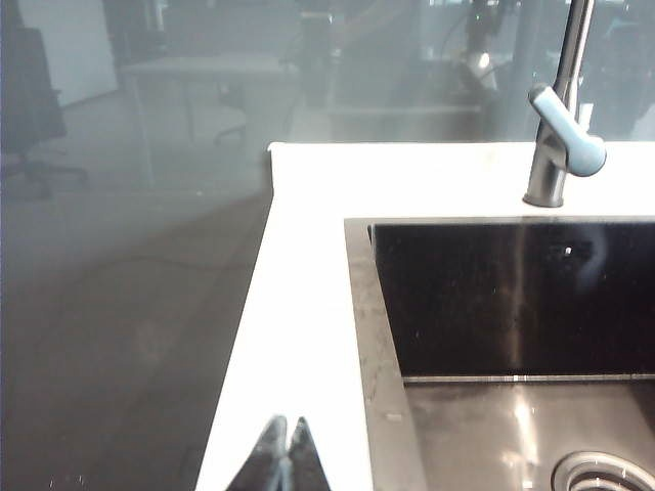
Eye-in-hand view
Input: I want to know how far point x=534, y=396 is from the camera. Report lengths in inches. Digits only.
Output: 21.7
Input: Depth of point x=369, y=349 from the viewer, in inches? Digits only.
Output: 11.5
Input: How far are point x=369, y=349 and the table at x=206, y=68 from each other, in inches? Digits only.
Output: 16.6
Input: The dark office chair at x=31, y=101 is how far from point x=53, y=79, in inches? Digits only.
Output: 1.7
